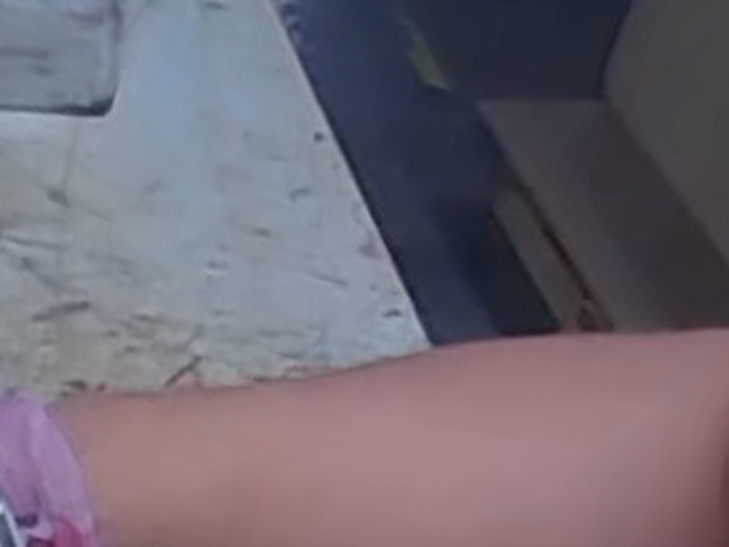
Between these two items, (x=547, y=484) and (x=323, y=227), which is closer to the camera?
(x=547, y=484)

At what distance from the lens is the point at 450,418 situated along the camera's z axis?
375 millimetres

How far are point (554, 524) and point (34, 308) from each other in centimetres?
33.1

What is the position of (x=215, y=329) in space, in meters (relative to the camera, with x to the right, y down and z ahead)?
(-0.065, 0.024, 0.646)

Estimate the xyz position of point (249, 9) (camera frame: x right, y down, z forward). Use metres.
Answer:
(-0.066, -0.147, 0.856)

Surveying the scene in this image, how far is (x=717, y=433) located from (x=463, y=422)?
2.38 inches

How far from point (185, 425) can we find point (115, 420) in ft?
0.06

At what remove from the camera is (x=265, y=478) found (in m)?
0.37

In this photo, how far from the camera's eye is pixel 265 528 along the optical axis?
37.1 cm

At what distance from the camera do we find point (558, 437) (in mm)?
373

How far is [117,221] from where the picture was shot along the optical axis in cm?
68.5

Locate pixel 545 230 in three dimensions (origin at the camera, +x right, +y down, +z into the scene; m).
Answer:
(0.242, -0.056, 2.072)

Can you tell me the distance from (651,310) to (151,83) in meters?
1.32

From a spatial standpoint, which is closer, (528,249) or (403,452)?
(403,452)

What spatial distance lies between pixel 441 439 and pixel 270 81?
455 millimetres

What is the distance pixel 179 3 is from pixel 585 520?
1.790 feet

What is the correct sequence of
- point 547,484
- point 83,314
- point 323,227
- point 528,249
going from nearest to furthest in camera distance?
point 547,484, point 83,314, point 323,227, point 528,249

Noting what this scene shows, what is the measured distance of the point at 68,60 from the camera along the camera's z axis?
0.73 meters

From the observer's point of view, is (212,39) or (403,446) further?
(212,39)

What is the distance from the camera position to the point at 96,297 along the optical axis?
649mm

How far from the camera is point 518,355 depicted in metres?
0.39

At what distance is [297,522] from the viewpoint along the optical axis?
1.219ft

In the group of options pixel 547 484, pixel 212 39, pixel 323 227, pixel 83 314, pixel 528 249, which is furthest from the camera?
pixel 528 249
